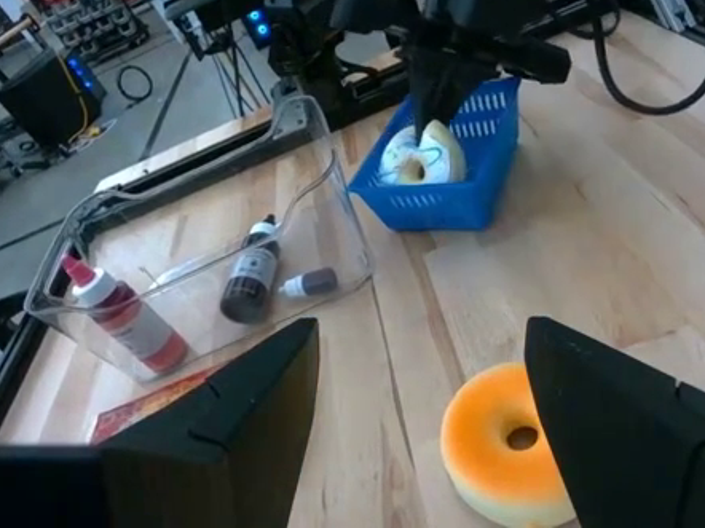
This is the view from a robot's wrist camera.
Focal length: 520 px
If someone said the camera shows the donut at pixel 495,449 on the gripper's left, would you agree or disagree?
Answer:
disagree
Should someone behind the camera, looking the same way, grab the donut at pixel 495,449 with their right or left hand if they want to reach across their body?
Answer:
left
